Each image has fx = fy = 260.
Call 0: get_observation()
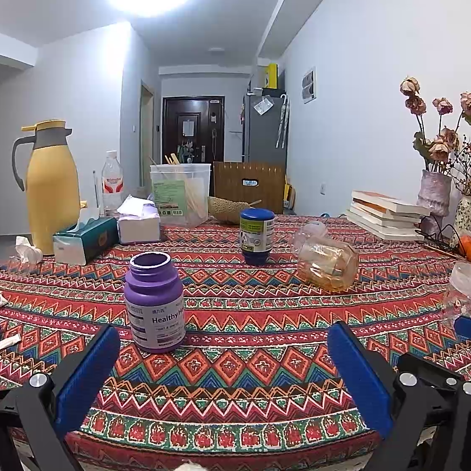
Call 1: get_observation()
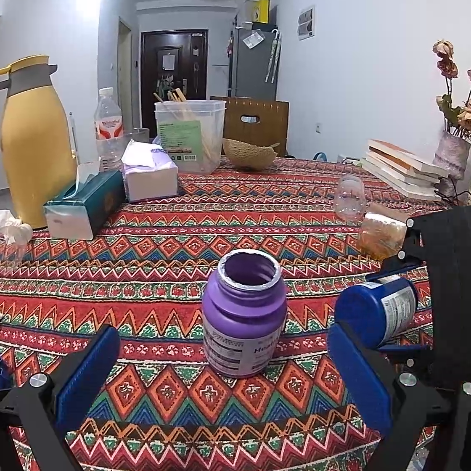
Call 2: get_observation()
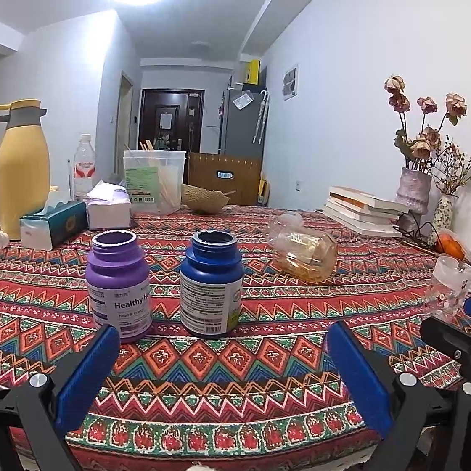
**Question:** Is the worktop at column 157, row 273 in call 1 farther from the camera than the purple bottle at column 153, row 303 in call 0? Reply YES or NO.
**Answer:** YES.

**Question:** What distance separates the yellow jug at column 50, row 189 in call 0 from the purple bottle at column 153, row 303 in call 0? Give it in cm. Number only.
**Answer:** 42.7

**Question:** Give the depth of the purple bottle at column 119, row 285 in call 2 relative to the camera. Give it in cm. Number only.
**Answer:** 20.6

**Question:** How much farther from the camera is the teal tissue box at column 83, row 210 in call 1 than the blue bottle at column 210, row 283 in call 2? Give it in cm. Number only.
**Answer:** 10.2

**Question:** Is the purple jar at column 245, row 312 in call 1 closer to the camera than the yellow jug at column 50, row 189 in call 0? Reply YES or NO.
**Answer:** YES.

